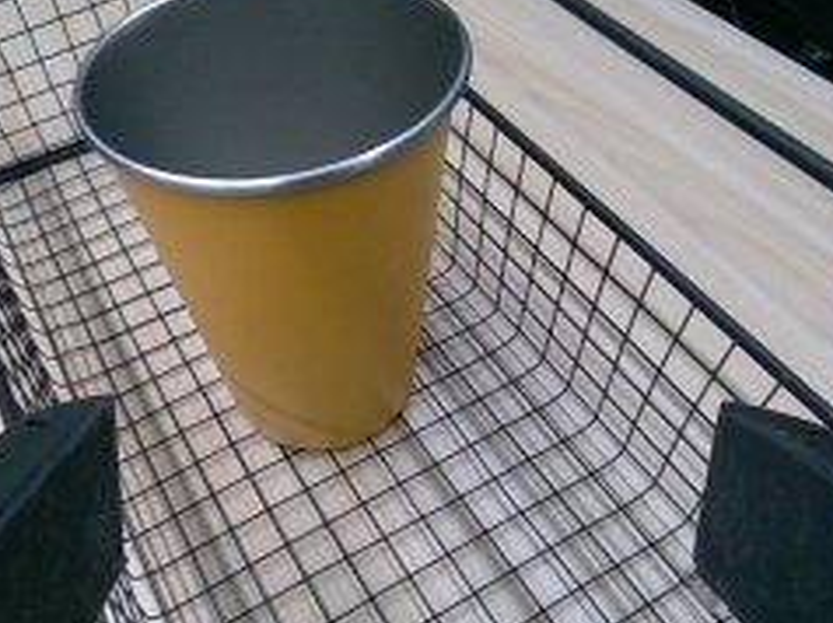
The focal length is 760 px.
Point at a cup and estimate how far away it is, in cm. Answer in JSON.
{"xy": [267, 92], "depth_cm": 20.7}
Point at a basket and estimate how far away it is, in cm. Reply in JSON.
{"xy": [414, 617], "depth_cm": 20.7}
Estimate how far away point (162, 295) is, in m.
0.280
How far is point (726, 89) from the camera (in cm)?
32.8
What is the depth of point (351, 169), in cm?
13.8
